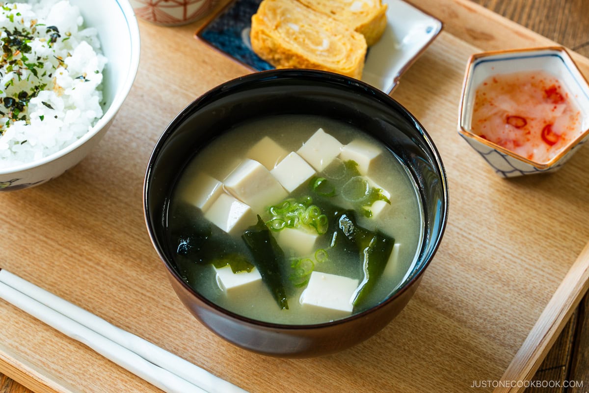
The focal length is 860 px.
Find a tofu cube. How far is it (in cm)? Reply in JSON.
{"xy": [255, 185], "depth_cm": 34.1}
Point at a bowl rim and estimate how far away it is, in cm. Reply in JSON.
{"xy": [300, 75], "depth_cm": 34.1}
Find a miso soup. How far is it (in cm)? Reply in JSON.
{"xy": [294, 221], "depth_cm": 33.5}
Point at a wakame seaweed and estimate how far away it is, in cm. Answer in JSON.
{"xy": [267, 259], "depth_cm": 32.7}
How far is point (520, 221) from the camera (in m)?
0.38
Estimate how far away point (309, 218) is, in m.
0.34
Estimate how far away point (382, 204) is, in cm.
34.0
